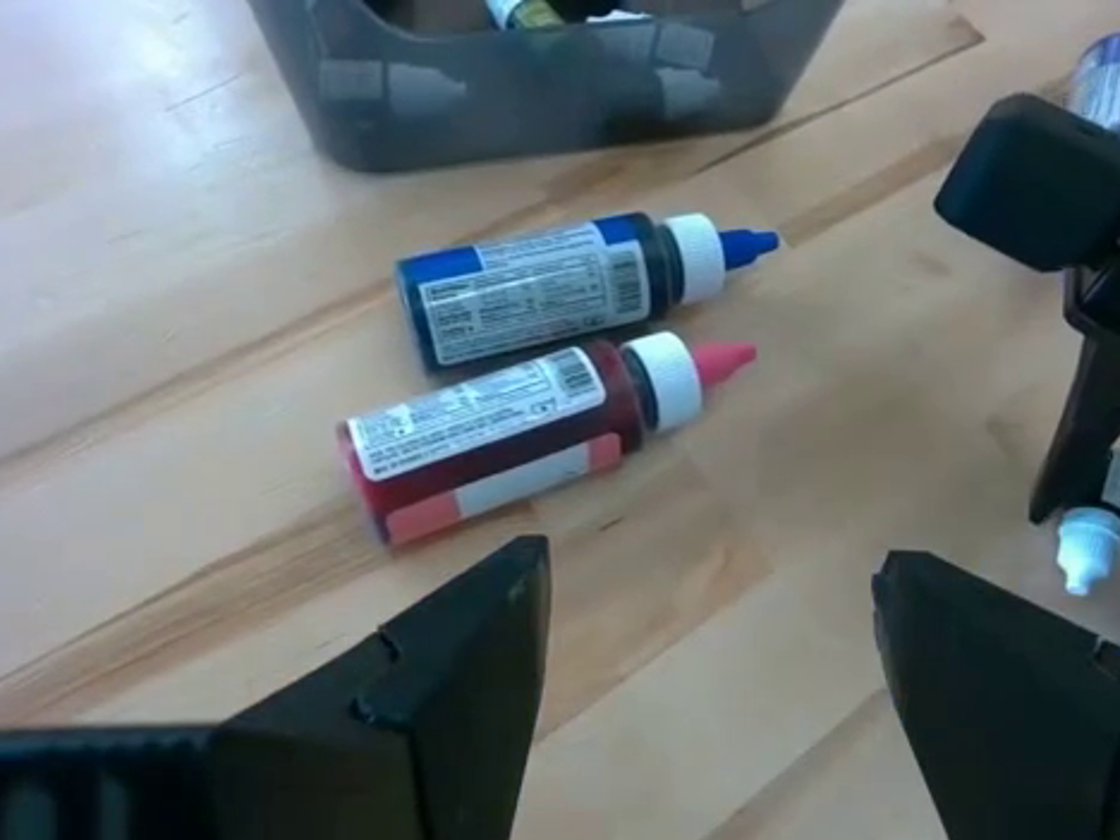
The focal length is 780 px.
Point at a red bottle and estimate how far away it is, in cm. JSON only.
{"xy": [463, 451], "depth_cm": 19.3}
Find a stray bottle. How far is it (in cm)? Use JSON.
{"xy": [501, 297], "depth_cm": 21.3}
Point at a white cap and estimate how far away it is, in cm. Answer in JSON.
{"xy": [659, 348], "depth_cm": 21.8}
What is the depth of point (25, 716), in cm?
18.4
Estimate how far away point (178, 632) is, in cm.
19.6
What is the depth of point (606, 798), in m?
0.197
